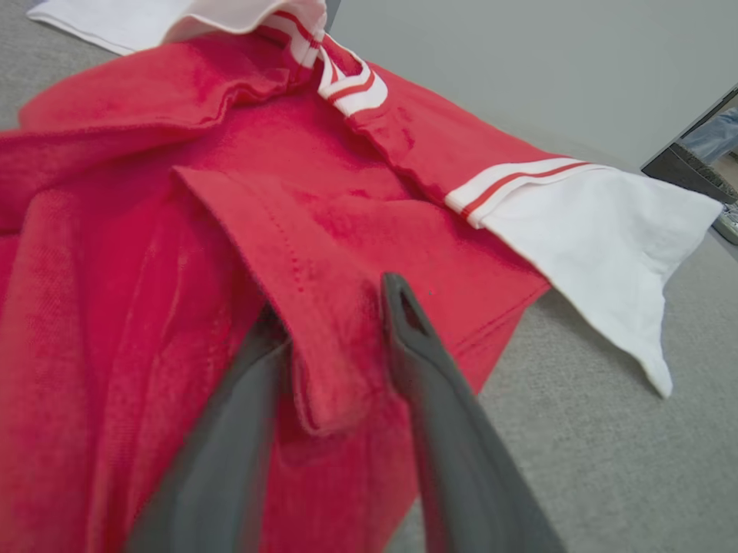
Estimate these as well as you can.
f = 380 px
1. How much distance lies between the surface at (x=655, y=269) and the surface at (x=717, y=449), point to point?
Approx. 0.092 m
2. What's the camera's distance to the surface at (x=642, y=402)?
Approx. 0.176 m
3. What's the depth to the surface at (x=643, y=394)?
Approx. 0.179 m
